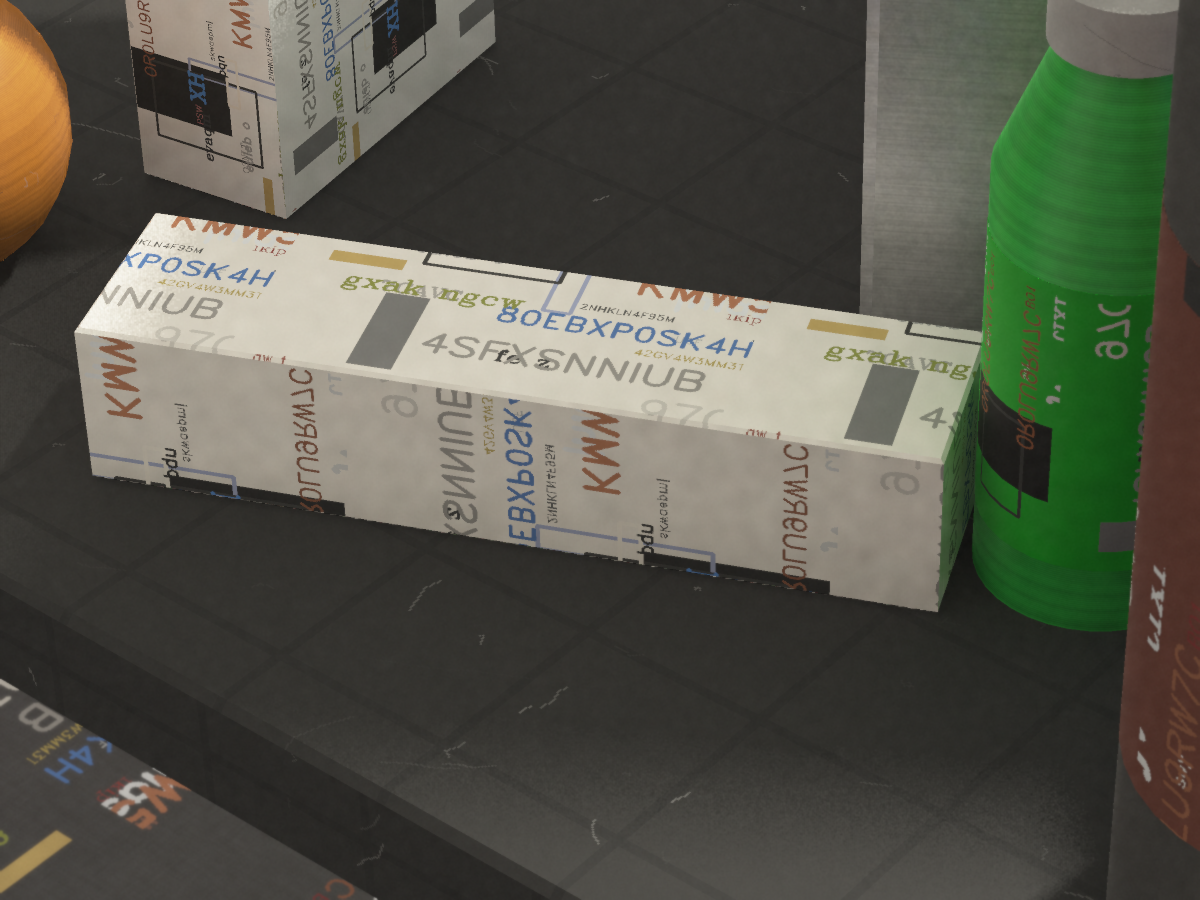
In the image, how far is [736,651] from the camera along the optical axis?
73.1 cm

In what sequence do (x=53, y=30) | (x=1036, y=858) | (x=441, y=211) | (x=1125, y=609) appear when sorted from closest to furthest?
(x=1036, y=858), (x=1125, y=609), (x=441, y=211), (x=53, y=30)

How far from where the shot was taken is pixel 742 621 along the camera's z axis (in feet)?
2.42

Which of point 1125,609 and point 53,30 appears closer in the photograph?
point 1125,609

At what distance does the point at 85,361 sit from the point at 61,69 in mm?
169

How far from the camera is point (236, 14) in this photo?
828 mm

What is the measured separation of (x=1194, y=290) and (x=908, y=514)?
16.2 centimetres

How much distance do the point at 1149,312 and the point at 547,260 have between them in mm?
190

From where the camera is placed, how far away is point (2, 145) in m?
0.80

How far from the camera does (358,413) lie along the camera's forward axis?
2.457ft

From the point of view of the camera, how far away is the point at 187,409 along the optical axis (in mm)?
761

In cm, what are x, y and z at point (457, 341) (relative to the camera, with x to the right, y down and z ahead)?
(-2.8, -2.2, 75.0)

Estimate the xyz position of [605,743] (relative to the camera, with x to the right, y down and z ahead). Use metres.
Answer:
(0.001, 0.055, 0.710)

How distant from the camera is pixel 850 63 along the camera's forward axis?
0.91 meters

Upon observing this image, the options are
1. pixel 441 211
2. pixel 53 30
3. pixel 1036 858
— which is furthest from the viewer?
pixel 53 30

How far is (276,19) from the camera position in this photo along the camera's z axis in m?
0.82

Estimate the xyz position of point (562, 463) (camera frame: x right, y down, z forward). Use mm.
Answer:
(-7, 3, 742)

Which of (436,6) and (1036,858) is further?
(436,6)

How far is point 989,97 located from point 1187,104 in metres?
0.19

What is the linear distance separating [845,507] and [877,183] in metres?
0.07

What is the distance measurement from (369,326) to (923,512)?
0.389 feet

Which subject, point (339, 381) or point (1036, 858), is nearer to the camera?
point (1036, 858)

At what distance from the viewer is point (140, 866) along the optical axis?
1861 millimetres
